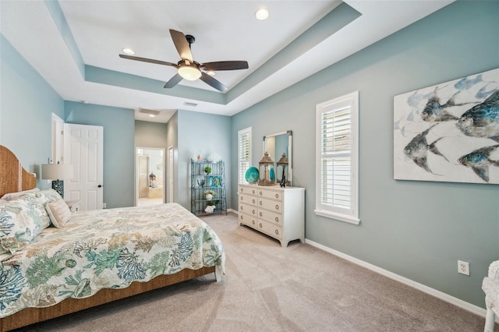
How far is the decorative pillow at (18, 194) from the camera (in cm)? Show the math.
Endpoints: (0, 198), (39, 190)
Actual size ≈ 42.1 cm
Size in the image = √((39 - 0)² + (198 - 190)²) = 40 px
Focal length ≈ 210 px
Distance from the camera = focal length × actual size / size in the image = 210 × 42.1 / 40 = 221.0 cm
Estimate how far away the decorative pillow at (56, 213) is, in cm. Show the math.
Endpoints: (52, 201), (62, 226)
Actual size ≈ 29.1 cm
Size in the image = √((62 - 52)² + (226 - 201)²) = 27 px
Distance from the camera = focal length × actual size / size in the image = 210 × 29.1 / 27 = 226.3 cm
